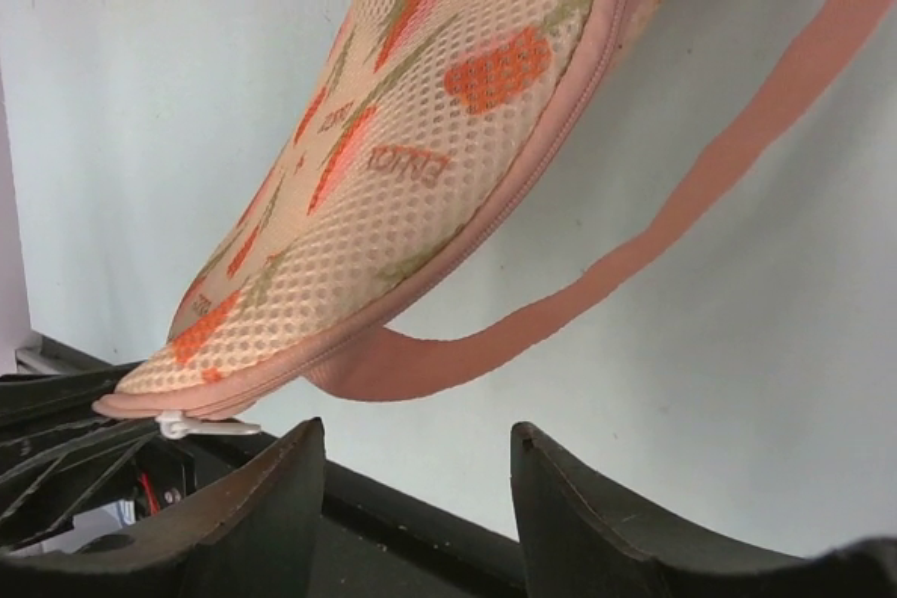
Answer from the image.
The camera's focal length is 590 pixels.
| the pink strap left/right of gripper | right |
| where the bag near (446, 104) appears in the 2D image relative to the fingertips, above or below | above |
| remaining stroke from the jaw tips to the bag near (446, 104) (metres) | 0.035 |
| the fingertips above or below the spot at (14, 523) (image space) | above |
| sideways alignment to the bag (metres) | right 0.006 |
